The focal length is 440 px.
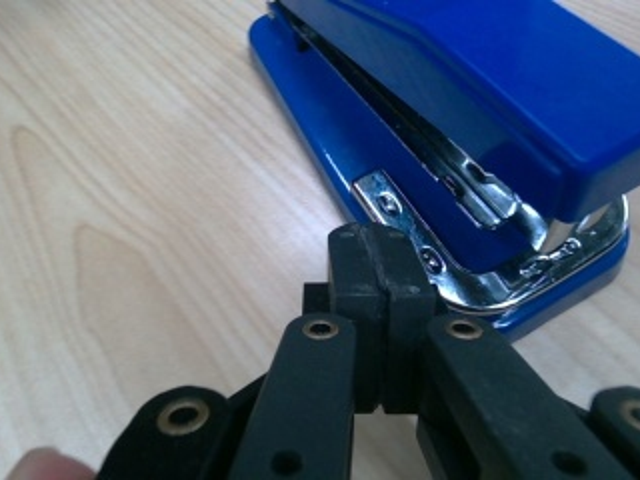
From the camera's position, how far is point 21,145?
0.158 m

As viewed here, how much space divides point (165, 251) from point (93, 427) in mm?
48

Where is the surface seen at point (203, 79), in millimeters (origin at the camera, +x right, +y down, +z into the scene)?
(-43, -59, 160)

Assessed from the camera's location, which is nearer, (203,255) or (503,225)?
(503,225)

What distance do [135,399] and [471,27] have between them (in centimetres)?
10.9

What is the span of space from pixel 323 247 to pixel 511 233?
50 millimetres

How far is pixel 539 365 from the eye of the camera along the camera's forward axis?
97 millimetres

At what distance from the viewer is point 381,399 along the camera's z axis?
82 mm

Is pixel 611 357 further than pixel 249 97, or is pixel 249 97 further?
pixel 249 97

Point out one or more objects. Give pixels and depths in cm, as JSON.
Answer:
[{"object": "blue stapler", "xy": [467, 111], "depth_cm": 6.9}]

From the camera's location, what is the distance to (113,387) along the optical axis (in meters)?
0.110

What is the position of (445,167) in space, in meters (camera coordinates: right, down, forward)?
(0.026, -0.015, 0.091)

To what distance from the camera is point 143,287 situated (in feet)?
0.400

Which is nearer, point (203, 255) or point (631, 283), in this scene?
point (631, 283)

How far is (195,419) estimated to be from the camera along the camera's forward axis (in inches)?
2.29

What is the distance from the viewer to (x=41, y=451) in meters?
0.103

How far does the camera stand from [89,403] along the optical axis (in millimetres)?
109

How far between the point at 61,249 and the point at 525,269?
0.128 m
